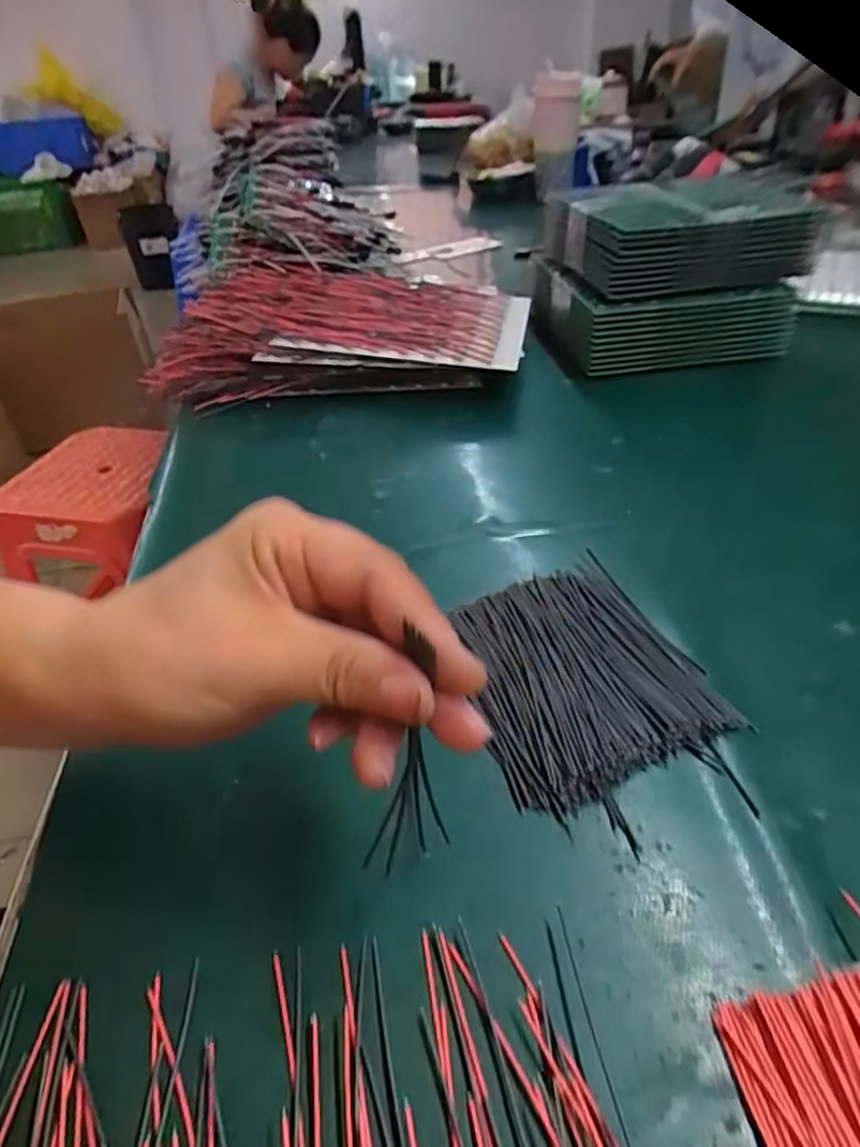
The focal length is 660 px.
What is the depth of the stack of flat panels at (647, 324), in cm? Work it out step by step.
Edges: (532, 315), (789, 342)
Real size ≈ 25.8 cm
Size in pixels = √((789 - 532)² + (342 - 315)²) = 258 px
Depth = focal length × real size / size in pixels = 660 × 25.8 / 258 = 66.0 cm
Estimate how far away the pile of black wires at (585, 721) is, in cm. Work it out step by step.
Edges: (521, 581), (636, 854)
Real size ≈ 14.2 cm
Size in pixels = √((636 - 521)² + (854 - 581)²) = 296 px
Depth = focal length × real size / size in pixels = 660 × 14.2 / 296 = 31.7 cm
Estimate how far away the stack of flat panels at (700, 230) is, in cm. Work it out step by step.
Edges: (543, 251), (821, 222)
Real size ≈ 26.2 cm
Size in pixels = √((821 - 543)² + (251 - 222)²) = 280 px
Depth = focal length × real size / size in pixels = 660 × 26.2 / 280 = 61.8 cm
